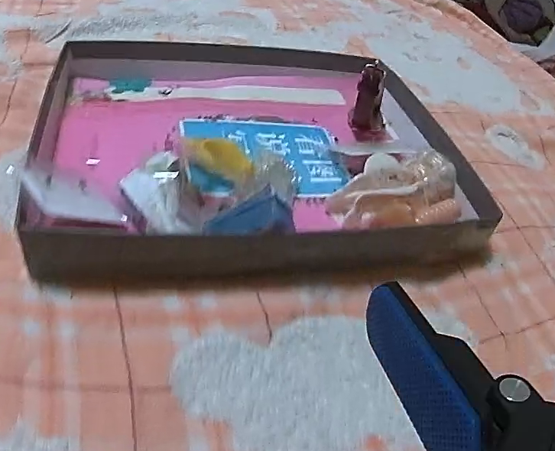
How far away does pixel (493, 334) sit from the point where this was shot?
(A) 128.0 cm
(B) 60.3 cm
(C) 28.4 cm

(C) 28.4 cm

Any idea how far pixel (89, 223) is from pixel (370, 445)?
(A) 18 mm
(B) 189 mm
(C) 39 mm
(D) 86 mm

(B) 189 mm

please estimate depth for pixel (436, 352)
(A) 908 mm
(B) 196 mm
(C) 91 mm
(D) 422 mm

(C) 91 mm

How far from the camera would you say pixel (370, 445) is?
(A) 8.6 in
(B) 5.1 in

(A) 8.6 in

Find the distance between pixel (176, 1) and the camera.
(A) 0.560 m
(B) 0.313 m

(A) 0.560 m

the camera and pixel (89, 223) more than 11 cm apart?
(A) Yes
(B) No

(A) Yes

